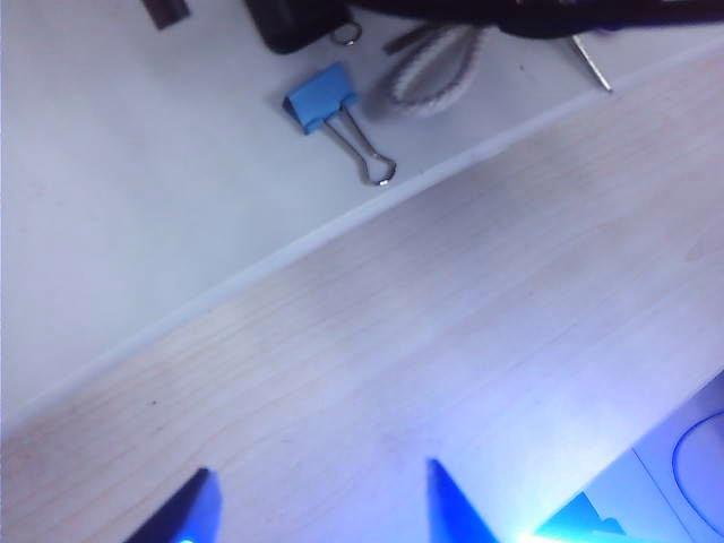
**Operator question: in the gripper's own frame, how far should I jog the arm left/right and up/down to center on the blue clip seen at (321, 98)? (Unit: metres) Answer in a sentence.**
To line the gripper up with the blue clip seen at (321, 98) in its own frame, it should move 0.011 m left and 0.042 m up.

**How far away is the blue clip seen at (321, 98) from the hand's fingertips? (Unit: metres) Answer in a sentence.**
Right now, the blue clip seen at (321, 98) is 0.144 m from the gripper tips.

